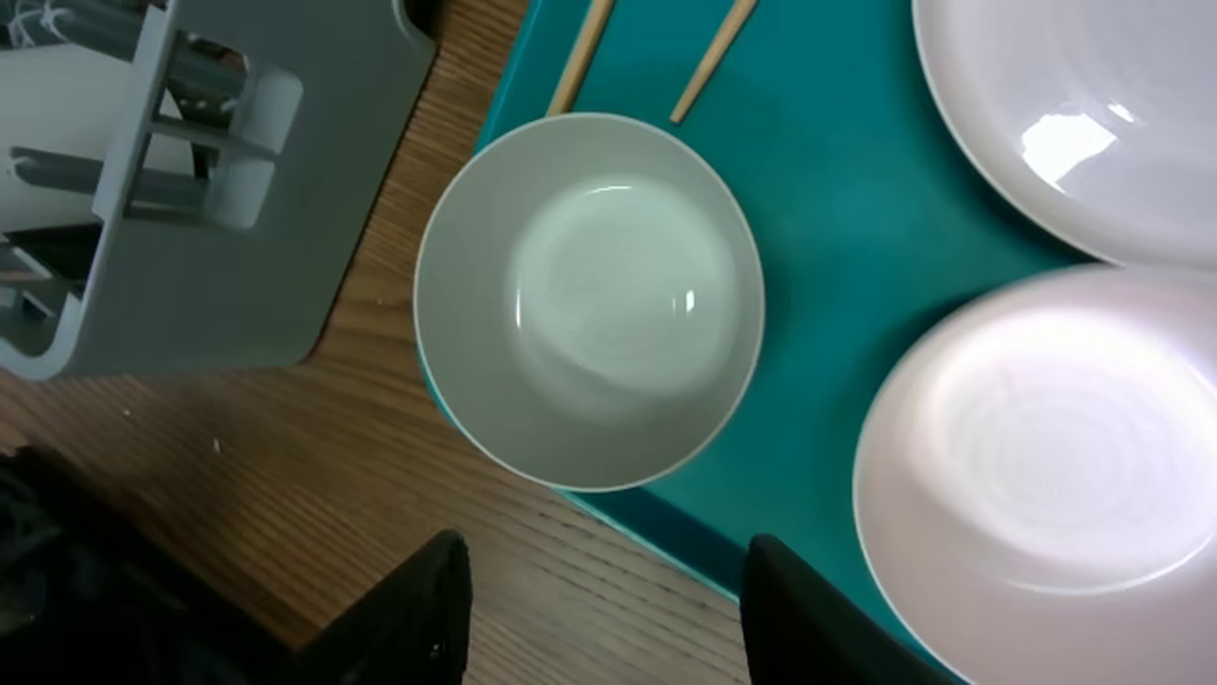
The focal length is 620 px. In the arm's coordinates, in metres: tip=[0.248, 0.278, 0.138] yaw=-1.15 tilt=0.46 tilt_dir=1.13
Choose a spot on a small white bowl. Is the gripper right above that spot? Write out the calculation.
Small white bowl: pixel (590, 288)
Spot straight below the gripper: (704, 427)
Offset right in the image ≈ -0.051 m
Offset up in the image ≈ 0.042 m
Image right, in the arm's axes = (cos(yaw), sin(yaw)) = (cos(-1.15), sin(-1.15)) = (0.408, -0.913)
Image up, in the arm's axes = (-sin(yaw), cos(yaw)) = (0.913, 0.408)
Move = offset right × image right + offset up × image up = -0.051 × (0.408, -0.913) + 0.042 × (0.913, 0.408) = (0.018, 0.064) m
Goal = tip + move = (0.248, 0.278) + (0.018, 0.064) = (0.266, 0.342) m
Distance to move = √(0.018² + 0.064²) = 0.066 m
Lined up (within 0.02 m)? 0.066 ≥ 0.02, so no
